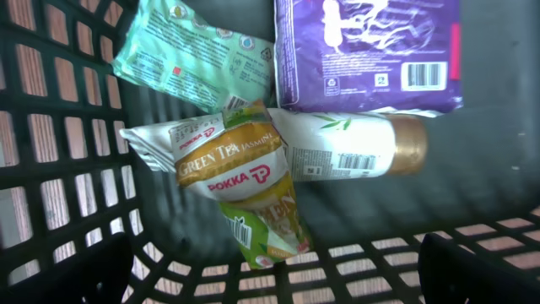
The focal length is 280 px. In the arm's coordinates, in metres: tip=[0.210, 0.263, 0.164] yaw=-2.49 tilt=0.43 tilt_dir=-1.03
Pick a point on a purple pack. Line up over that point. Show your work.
Purple pack: at (368, 55)
Spot straight below the gripper: (264, 211)
Offset right in the image: about 0.068 m
Offset up in the image: about 0.098 m
Image right, in the arm's axes = (cos(yaw), sin(yaw)) = (cos(-2.49), sin(-2.49)) = (-0.795, -0.606)
Image up, in the arm's axes = (-sin(yaw), cos(yaw)) = (0.606, -0.795)
Move = offset right * image right + offset up * image up = 0.068 * (-0.795, -0.606) + 0.098 * (0.606, -0.795) = (0.005, -0.119) m
Target = tip + move = (0.210, 0.263) + (0.005, -0.119) = (0.215, 0.144) m
Length of the move = sqrt(0.005^2 + (-0.119)^2) = 0.119 m
Lined up before moving (within 0.02 m)? 0.119 >= 0.02, so no
